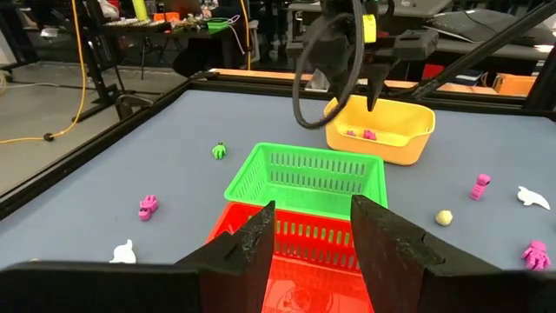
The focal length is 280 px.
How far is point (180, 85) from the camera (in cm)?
65.5
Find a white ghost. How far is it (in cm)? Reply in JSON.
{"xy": [527, 196], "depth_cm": 34.2}
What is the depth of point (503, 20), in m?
0.90
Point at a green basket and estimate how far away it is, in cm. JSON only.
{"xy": [307, 177], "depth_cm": 35.9}
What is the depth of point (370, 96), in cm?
36.5
